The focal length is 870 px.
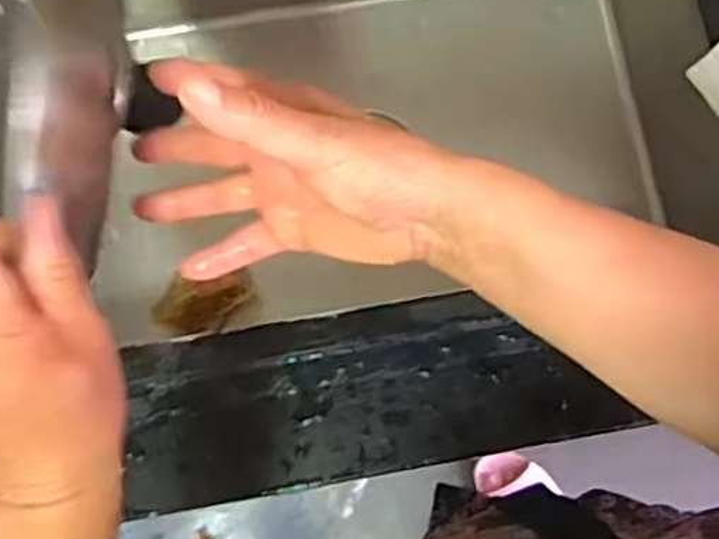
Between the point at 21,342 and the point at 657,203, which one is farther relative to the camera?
the point at 657,203

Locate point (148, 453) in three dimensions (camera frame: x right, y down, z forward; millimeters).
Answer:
(-130, 116, 571)

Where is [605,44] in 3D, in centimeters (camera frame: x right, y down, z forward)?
(23.4, -21.3, 79.4)

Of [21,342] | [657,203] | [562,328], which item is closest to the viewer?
[21,342]

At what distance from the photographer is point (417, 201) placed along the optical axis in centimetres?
34.5

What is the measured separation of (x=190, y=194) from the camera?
40.7 centimetres

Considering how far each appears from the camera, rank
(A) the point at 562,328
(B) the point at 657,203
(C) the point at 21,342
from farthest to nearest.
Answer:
(B) the point at 657,203 → (A) the point at 562,328 → (C) the point at 21,342

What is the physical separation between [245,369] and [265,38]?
0.348m

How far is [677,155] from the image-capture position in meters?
0.736

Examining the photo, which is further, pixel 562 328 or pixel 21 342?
pixel 562 328

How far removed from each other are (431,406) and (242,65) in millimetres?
390

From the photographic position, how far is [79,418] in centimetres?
33.6

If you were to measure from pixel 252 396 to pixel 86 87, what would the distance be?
0.270 metres

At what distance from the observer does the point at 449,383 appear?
0.584m

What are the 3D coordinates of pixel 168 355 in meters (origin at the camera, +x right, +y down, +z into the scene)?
(-0.124, 0.056, 0.598)

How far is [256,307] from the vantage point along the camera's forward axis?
0.783 metres

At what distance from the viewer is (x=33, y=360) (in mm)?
319

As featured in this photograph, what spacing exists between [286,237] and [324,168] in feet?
0.224

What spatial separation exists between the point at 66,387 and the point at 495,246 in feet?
0.559

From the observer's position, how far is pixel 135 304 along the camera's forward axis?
737 mm

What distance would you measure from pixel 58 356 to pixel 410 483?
0.910 m

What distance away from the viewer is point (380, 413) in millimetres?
579
